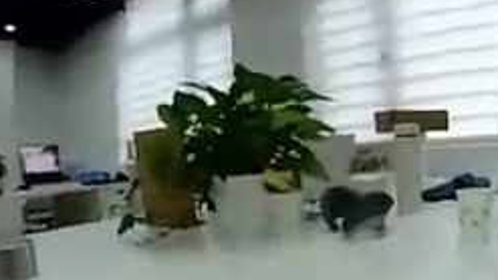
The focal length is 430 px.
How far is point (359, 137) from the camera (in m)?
2.558
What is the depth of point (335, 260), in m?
0.643
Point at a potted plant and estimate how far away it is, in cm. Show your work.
Location: (246, 129)
Edges: (186, 174), (318, 118)
Apparent size = sqrt((318 - 186)^2 + (174 - 118)^2) = 143 px
Real size ≈ 29.8 cm
Depth = focal length * real size / apparent size = 430 * 29.8 / 143 = 89.6 cm
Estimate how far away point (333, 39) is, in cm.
260.3
